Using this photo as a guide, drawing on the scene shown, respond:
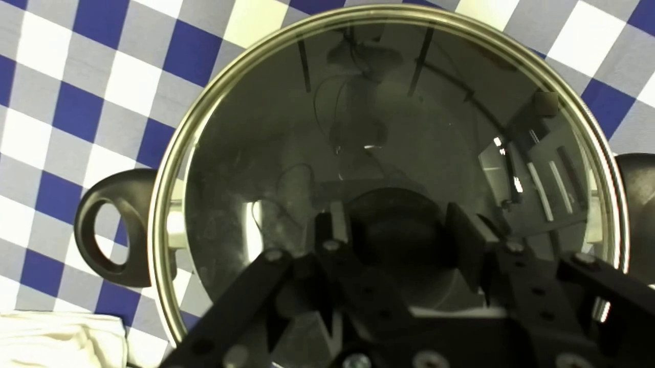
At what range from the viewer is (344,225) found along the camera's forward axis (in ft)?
0.467

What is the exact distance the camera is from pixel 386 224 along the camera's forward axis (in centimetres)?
15.6

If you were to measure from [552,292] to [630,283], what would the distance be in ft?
0.102

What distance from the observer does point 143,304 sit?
38.9 centimetres

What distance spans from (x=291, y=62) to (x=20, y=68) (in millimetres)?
284

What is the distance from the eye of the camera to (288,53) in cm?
20.5

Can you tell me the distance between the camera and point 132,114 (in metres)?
0.334

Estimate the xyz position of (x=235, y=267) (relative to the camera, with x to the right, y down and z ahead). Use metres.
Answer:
(-0.051, 0.046, 0.209)

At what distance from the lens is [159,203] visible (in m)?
0.204

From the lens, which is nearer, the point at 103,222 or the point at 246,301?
the point at 246,301

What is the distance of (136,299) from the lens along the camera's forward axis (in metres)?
0.388

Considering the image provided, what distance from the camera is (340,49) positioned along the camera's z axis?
20.5 centimetres

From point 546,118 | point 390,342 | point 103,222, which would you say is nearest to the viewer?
point 390,342

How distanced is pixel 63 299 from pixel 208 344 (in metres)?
0.407

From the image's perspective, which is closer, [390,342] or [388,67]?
[390,342]

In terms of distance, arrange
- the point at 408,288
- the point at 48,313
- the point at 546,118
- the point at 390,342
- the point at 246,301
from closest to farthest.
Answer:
1. the point at 390,342
2. the point at 246,301
3. the point at 408,288
4. the point at 546,118
5. the point at 48,313

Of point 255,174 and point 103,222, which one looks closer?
point 255,174

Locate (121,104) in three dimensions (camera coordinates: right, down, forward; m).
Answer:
(-0.182, -0.071, 0.332)

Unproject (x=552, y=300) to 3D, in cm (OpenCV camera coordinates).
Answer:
(5.6, 2.9, 9.3)

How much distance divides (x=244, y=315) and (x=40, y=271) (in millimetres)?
406

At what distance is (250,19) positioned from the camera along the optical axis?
0.996 ft

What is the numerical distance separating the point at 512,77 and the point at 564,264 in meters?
0.121

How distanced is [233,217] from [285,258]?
10.2 centimetres
